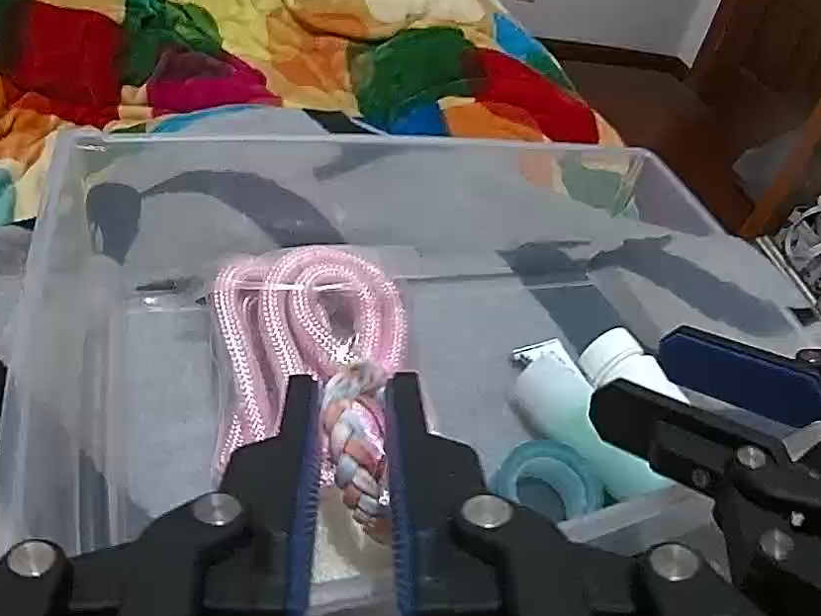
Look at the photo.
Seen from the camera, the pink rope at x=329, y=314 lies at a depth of 226 millimetres.
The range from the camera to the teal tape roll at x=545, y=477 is 189 millimetres.
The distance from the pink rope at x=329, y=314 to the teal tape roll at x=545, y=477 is 98 millimetres.
